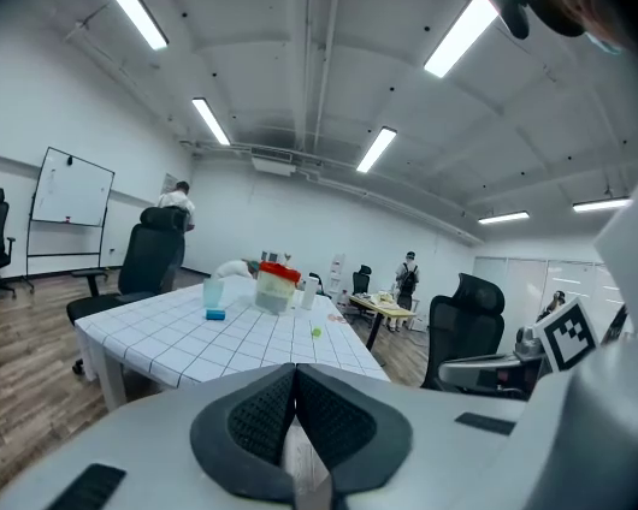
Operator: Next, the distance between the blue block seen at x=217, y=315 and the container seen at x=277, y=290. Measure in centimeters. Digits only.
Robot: 26.9
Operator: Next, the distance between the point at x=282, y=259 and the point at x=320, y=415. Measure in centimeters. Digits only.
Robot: 354.7
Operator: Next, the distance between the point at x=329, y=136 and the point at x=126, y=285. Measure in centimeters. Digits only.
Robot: 412.5
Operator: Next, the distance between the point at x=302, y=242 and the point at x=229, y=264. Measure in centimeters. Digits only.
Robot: 199.9
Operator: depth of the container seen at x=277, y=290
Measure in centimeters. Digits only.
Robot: 71.8
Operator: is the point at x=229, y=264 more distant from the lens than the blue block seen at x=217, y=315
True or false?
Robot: true
